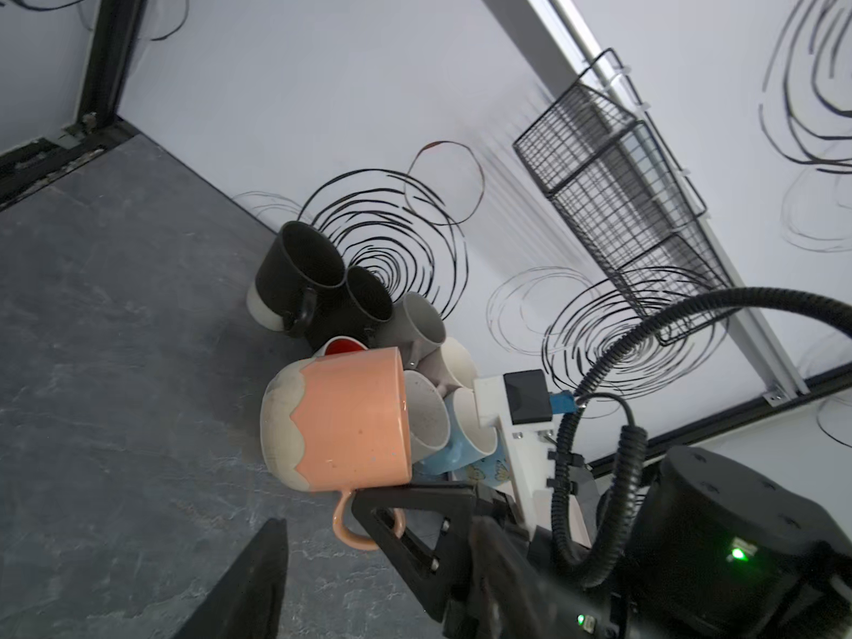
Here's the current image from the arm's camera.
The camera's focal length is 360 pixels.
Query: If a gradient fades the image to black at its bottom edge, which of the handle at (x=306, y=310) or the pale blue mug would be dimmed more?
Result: The pale blue mug.
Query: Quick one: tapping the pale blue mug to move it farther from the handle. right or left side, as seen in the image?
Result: Left.
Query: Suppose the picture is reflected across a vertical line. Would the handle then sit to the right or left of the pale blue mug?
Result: Right.
